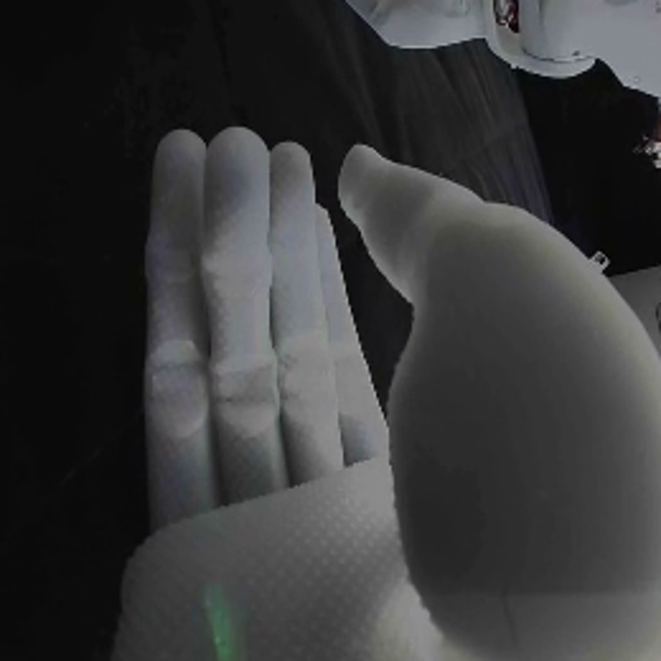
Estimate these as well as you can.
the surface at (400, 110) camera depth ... 92.4 cm
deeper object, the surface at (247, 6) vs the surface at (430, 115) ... the surface at (430, 115)
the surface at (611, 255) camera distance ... 208.0 cm
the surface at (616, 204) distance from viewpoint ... 191.6 cm
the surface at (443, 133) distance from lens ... 109.7 cm
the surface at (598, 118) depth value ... 178.2 cm
